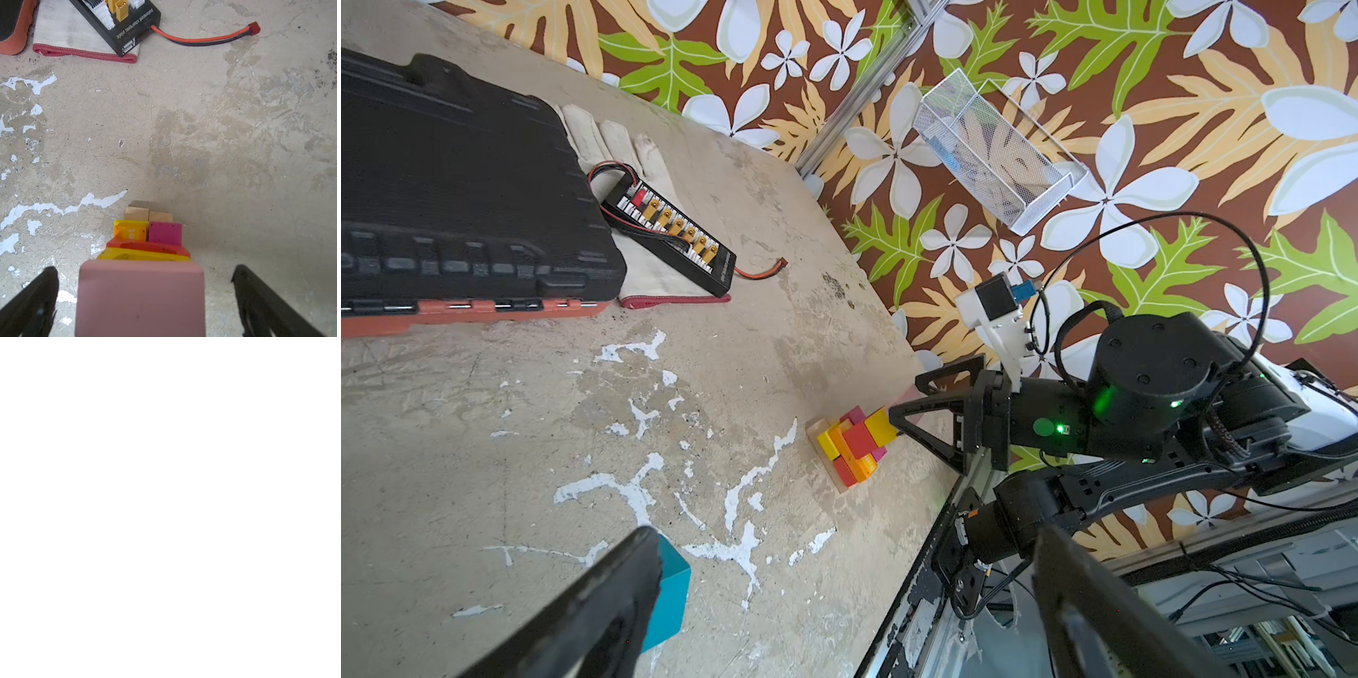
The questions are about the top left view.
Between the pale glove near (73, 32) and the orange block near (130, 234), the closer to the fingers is the orange block.
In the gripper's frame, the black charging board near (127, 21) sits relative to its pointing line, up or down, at 13.1 cm up.
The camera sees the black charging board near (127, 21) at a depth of 22.5 cm.
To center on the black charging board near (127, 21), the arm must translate left.
